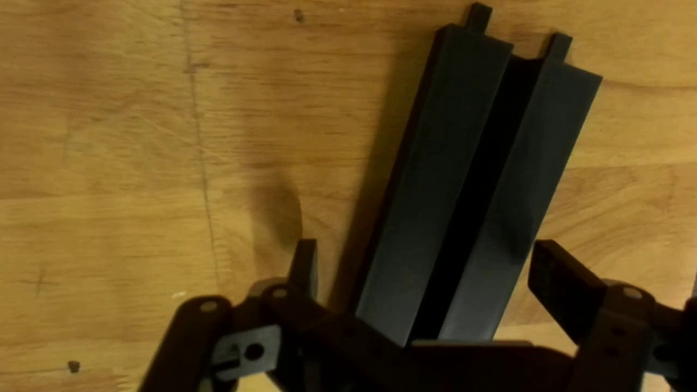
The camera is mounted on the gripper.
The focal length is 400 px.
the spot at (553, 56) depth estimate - 6.3 inches.
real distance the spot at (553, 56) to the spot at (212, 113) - 5.4 inches.
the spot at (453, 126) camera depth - 5.9 inches.
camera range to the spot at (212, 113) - 5.9 inches.
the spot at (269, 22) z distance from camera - 5.7 inches.
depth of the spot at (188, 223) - 6.3 inches.
